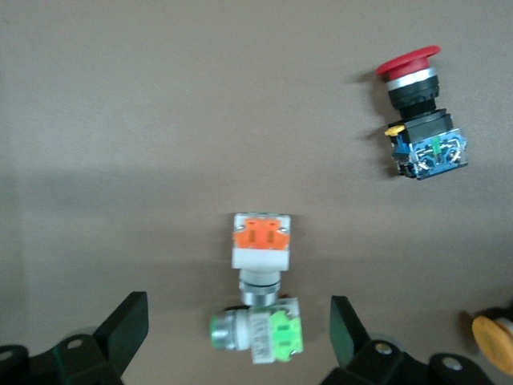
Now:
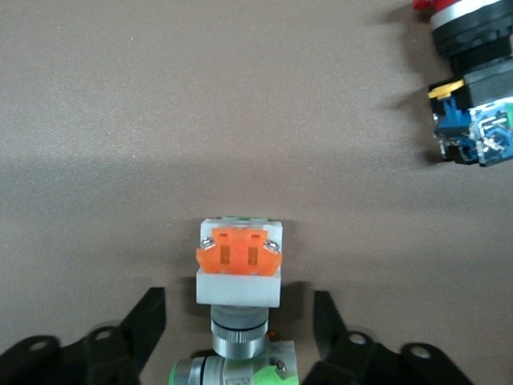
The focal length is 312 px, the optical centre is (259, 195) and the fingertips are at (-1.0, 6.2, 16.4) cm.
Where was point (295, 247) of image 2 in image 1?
[298, 233]
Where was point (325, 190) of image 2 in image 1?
[318, 194]
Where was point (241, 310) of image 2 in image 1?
[261, 273]
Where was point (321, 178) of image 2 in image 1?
[316, 186]
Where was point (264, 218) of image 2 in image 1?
[277, 213]
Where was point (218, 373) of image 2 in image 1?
[244, 317]
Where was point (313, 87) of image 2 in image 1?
[310, 124]
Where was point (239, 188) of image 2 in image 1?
[259, 193]
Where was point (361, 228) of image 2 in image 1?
[343, 220]
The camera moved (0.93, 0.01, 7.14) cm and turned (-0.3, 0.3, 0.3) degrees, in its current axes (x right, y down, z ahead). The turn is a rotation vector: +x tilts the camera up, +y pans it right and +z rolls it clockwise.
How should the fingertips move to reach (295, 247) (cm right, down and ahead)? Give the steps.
In image 1: (298, 233)
Lens distortion: small
Corrected for the turn = (298, 233) rotated by (0.3, -0.3, -0.3) degrees = (297, 231)
Parallax in y = 231 − 247 = -16 px
Pixels from centre = 231 − 195 = 36 px
Depth = (focal length × move down − pixels from centre × move ahead) / parallax = (312 × 0.01 − 36 × 7.14) / (-16) = (3.12 − 257.04) / (-16) = -253.92 / (-16) = 15.9 cm
Right of the camera = (x − centre x) × depth / focal length = (295 − 259) × 15.9 / 312 = 1.8 cm
Down from the camera = (y − centre y) × depth / focal length = (247 − 195) × 15.9 / 312 = 2.7 cm
From the fingertips = (right, down, depth) − fingertips = (1.8, 2.7, 15.9) − (-1.0, 6.2, 16.4) = (2.8, -3.5, -0.5) cm
If I closed now, would that point be between the fingertips? no
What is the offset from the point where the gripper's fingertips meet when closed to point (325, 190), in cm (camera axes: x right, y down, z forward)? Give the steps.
In image 1: (318, 194)
Lens distortion: small
Corrected for the turn = (318, 194) rotated by (0.3, -0.3, -0.3) degrees = (316, 192)
Parallax in x = 316 − 325 = -9 px, too small to triangulate
Depth by eye ≈ 15.5 cm
Right of the camera = (x − centre x) × depth / focal length = (325 − 259) × 15.5 / 312 = 3.3 cm
Down from the camera = (y − centre y) × depth / focal length = (190 − 195) × 15.5 / 312 = -0.2 cm
From the fingertips = (right, down, depth) − fingertips = (3.3, -0.2, 15.5) − (-1.0, 6.2, 16.4) = (4.3, -6.4, -0.9) cm
If I closed now, would that point be between the fingertips? no
